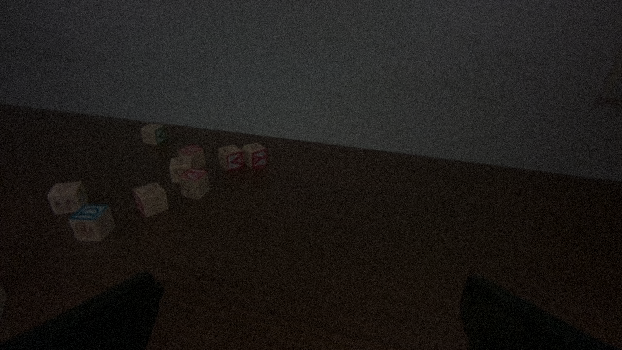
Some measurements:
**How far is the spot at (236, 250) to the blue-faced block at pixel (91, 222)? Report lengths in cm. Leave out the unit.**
16.1

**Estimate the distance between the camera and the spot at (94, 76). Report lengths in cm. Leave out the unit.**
67.6

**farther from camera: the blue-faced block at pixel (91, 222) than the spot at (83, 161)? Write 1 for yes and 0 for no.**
0

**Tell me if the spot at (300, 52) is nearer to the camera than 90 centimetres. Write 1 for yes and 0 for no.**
1

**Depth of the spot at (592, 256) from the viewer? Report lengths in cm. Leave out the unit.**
37.5

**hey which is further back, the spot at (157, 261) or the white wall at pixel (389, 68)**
white wall at pixel (389, 68)

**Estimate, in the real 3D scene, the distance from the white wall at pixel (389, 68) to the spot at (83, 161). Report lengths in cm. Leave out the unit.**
54.6

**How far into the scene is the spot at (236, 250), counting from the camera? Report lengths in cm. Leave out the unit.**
35.7

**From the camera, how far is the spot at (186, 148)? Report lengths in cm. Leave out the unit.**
51.5

